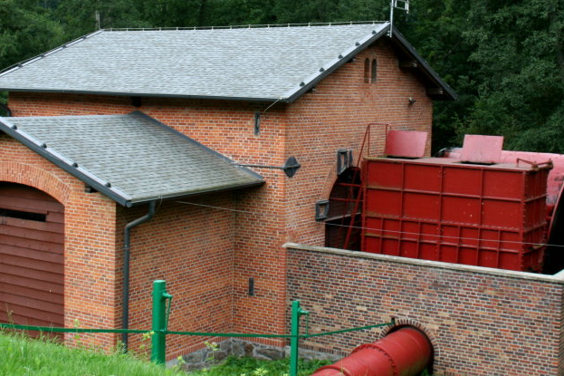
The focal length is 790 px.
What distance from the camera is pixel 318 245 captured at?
50.9 ft

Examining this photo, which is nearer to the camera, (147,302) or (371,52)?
(147,302)

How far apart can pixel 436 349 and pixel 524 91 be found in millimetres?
15016

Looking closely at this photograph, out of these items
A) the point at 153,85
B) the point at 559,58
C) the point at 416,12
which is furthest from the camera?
the point at 416,12

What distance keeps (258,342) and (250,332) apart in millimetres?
282

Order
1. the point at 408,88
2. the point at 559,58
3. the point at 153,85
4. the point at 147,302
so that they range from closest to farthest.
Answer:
the point at 147,302
the point at 153,85
the point at 408,88
the point at 559,58

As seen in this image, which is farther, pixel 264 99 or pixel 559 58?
pixel 559 58

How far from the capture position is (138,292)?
1322cm

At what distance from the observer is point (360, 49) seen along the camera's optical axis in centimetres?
1608

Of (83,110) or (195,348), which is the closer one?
(195,348)

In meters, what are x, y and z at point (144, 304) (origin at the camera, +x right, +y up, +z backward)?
(-2.28, -1.93, -13.38)

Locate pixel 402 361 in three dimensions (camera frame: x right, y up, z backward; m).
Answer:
(1.89, -2.71, -12.54)

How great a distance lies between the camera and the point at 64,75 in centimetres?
1798

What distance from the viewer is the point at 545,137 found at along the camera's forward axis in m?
25.6

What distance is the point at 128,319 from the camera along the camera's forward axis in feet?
42.5

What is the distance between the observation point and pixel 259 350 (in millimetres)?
15013

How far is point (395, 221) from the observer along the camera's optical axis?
51.6 feet

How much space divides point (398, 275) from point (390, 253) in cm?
224

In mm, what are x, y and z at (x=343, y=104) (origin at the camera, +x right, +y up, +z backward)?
(1272, 1720, -16200)

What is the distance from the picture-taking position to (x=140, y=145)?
14.3m

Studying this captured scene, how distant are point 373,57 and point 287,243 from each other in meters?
4.94

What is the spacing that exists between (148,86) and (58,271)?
4.20 m

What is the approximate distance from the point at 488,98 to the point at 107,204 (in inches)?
720
